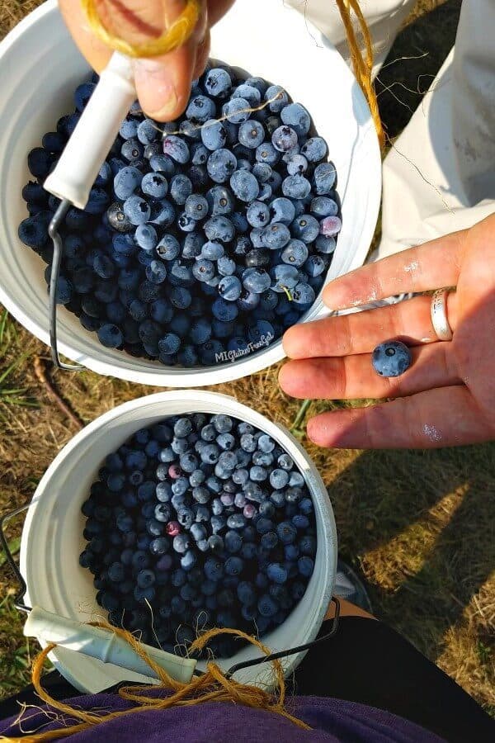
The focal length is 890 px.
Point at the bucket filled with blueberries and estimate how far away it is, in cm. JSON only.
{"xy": [181, 533], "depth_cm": 61.8}
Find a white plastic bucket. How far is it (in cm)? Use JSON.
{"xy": [68, 538], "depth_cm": 60.1}
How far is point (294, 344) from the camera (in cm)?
54.7
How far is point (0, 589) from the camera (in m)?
0.715
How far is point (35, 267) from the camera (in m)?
0.570
